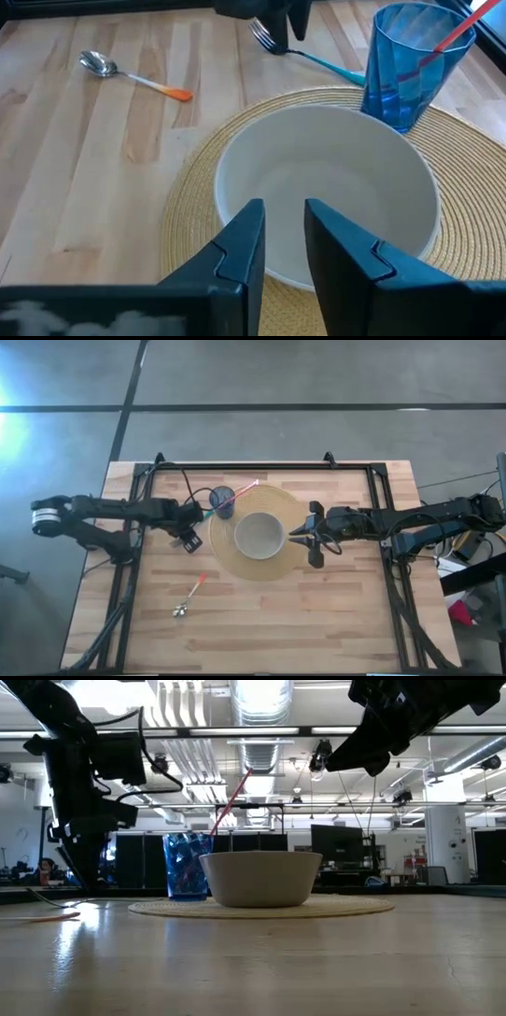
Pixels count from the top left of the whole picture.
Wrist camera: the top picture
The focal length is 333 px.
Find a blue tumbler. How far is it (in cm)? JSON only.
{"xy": [409, 66], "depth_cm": 29.6}
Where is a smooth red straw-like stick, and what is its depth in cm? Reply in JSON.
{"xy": [476, 16], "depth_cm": 22.2}
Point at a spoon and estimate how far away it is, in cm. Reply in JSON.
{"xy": [124, 73], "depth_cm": 44.2}
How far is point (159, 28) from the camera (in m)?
0.52
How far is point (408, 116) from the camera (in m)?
0.34
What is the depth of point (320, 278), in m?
0.09
